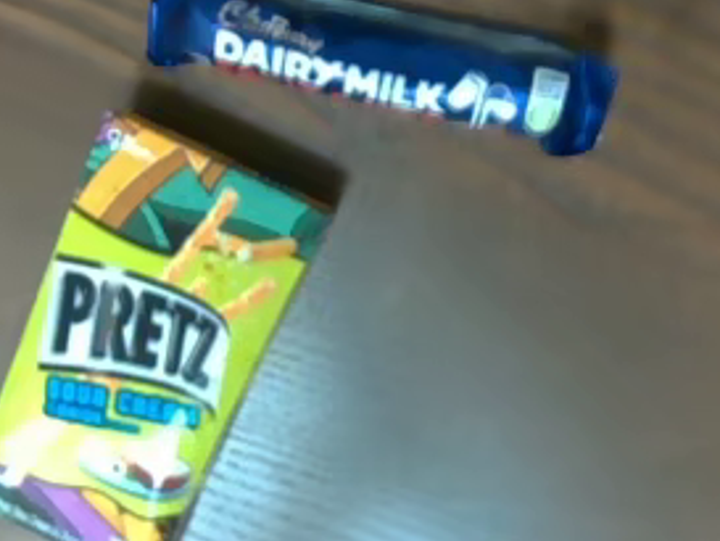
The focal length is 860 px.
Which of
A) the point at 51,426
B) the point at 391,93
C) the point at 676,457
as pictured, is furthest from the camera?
the point at 676,457

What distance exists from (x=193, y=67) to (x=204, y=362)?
0.101 metres

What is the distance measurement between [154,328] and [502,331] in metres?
0.120

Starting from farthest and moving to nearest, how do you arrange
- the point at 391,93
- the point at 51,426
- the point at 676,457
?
the point at 676,457, the point at 51,426, the point at 391,93

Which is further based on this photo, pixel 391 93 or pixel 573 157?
pixel 573 157

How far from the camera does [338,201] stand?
11.74 inches

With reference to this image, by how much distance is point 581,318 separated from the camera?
0.300 metres

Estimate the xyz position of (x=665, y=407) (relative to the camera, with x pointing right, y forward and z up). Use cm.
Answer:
(10.8, 30.4, -4.9)

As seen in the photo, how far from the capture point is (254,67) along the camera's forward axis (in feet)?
0.880

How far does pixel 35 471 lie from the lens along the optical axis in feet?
0.954

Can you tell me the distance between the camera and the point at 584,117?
0.875 feet

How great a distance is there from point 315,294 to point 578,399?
101 mm

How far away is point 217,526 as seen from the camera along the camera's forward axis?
32.4 cm

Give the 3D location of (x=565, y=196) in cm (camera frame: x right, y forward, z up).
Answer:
(7.0, 29.3, 2.5)

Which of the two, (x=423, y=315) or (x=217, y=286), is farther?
(x=423, y=315)

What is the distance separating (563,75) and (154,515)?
0.644 ft

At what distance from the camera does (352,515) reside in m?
0.320

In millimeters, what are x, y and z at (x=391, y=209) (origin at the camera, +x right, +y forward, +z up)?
(11, 298, 21)

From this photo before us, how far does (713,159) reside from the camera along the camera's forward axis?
0.288 m

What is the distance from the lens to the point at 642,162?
0.949 feet

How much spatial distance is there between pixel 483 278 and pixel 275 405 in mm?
89

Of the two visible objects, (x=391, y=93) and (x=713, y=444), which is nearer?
(x=391, y=93)

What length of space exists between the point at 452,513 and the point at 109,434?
12.8 centimetres
